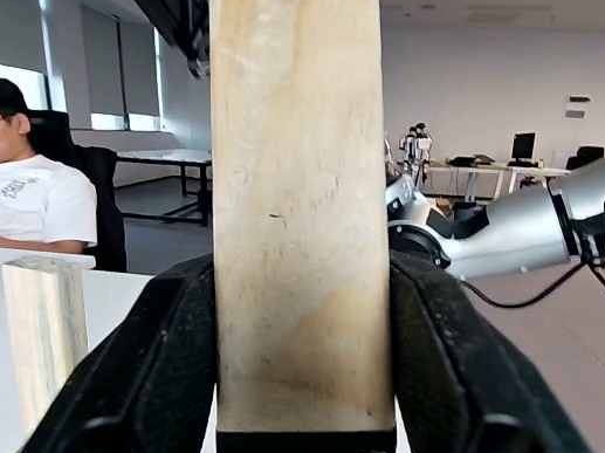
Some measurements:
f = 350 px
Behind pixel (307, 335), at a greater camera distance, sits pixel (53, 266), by 5 in.
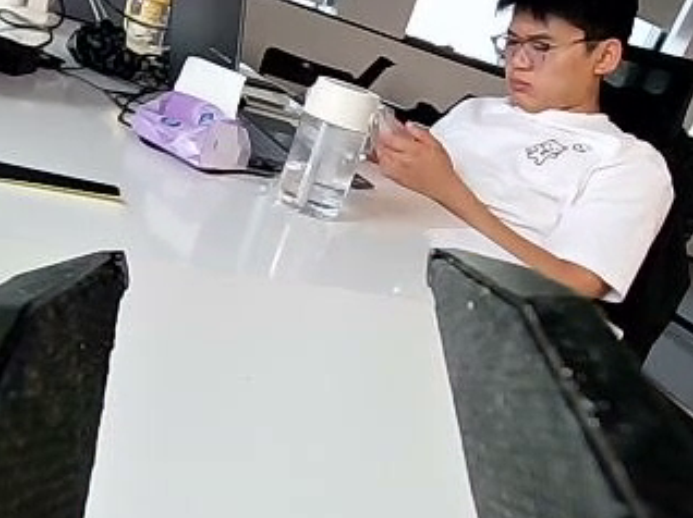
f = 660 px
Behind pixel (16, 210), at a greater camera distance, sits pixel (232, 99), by 10 in.
